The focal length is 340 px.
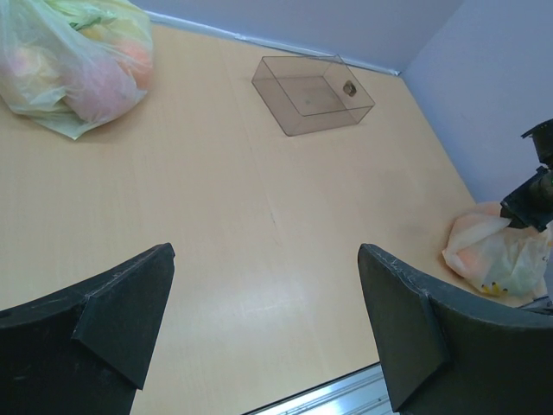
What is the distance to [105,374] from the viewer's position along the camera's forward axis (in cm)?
9.1

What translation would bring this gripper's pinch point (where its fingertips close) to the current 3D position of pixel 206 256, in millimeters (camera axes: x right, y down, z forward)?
(-95, 45, 322)

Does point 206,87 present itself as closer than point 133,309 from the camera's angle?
No

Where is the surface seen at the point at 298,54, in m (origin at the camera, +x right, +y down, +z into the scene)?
(0.050, -0.402, 0.854)

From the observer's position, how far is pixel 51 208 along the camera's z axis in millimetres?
414

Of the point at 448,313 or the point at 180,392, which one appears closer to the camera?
the point at 448,313

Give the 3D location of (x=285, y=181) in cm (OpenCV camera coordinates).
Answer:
(1.2, -5.6, 60.5)

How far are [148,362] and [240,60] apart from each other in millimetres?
713

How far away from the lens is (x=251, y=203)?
21.64 inches

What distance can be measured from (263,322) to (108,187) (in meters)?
0.282

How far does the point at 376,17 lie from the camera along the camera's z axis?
2.792 feet

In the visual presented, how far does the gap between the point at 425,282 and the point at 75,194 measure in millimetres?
459

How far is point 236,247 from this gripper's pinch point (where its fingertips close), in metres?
0.354

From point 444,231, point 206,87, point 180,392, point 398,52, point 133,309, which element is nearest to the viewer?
point 133,309

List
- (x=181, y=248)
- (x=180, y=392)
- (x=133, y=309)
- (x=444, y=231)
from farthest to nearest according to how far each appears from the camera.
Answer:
(x=444, y=231)
(x=181, y=248)
(x=180, y=392)
(x=133, y=309)

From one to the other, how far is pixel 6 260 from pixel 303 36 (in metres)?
0.774

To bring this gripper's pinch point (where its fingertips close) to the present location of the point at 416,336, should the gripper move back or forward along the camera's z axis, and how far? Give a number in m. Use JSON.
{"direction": "back", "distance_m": 0.062}

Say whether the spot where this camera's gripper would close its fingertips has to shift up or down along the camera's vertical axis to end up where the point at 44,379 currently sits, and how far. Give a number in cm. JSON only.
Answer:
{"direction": "down", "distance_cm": 1.8}

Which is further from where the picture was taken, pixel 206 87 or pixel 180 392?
pixel 206 87

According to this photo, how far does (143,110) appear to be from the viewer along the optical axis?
0.548 m

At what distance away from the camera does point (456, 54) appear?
2.964 ft

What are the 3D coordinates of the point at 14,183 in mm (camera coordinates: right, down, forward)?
(-324, -35, 409)

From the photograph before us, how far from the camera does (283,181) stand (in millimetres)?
603

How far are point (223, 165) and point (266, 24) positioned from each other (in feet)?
1.405

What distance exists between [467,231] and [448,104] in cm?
44.0

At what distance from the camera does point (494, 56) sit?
0.820m

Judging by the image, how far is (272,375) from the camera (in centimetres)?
43.0
